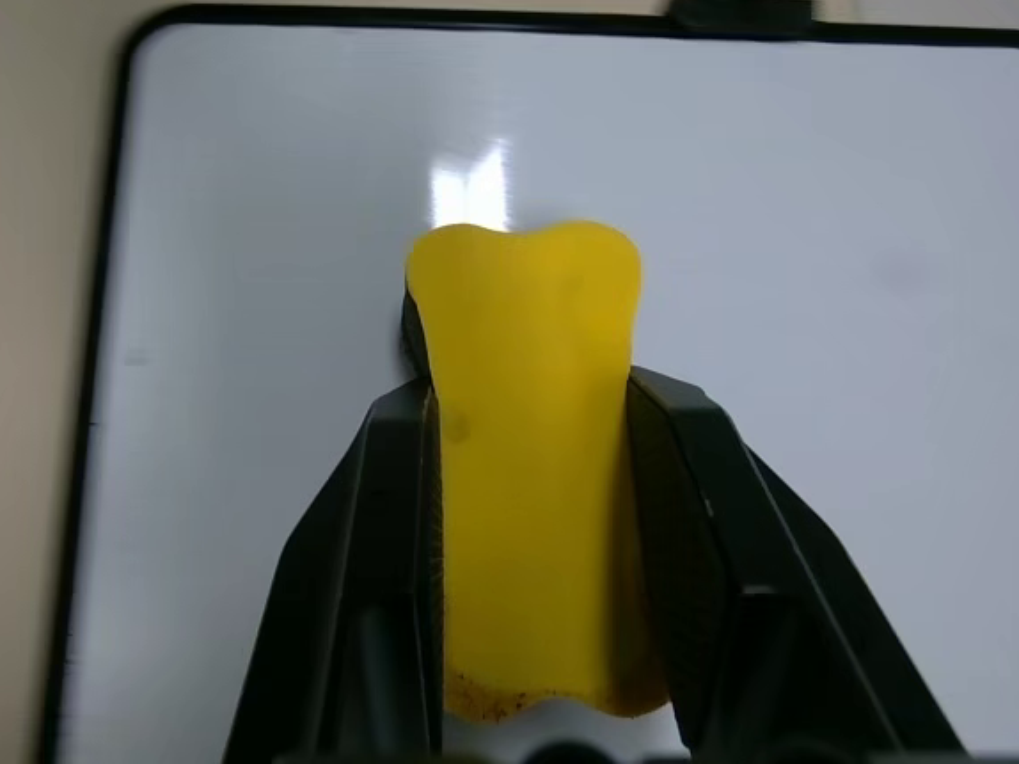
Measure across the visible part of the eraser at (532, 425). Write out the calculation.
Real size: about 6.2 cm
Edge pixels: (521, 234), (549, 697)
Apparent size = sqrt((549 - 521)^2 + (697 - 234)^2) = 464 px
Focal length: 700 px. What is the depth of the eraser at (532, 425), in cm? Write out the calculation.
Distance = focal length * real size / apparent size = 700 * 6.2 / 464 = 9.4 cm
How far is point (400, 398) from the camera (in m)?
0.090
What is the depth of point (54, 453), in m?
0.116
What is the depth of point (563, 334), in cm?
9.9
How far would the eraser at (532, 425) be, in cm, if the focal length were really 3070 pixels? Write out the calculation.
Distance = focal length * real size / apparent size = 3070 * 6.2 / 464 = 41.0 cm
